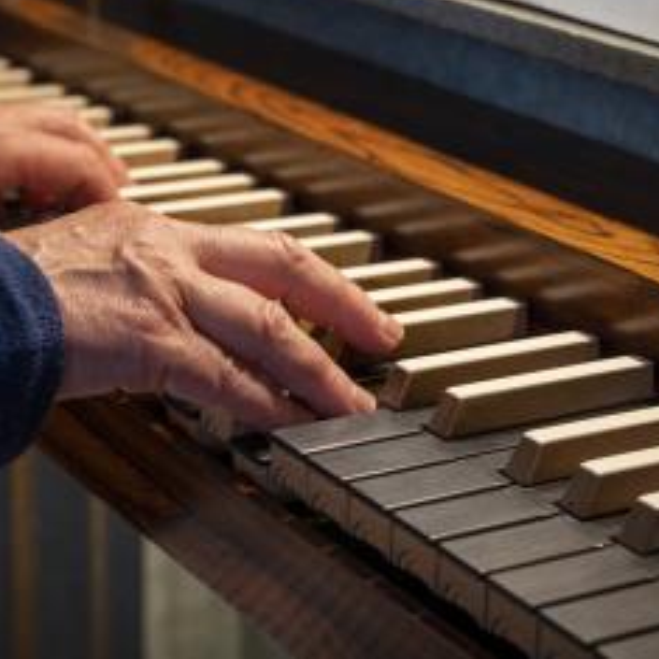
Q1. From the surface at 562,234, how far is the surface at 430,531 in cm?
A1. 21.5 cm.

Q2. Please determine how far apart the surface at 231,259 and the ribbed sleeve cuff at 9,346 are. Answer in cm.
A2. 12.1 cm.

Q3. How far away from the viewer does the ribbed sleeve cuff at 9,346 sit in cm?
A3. 102.0 cm.

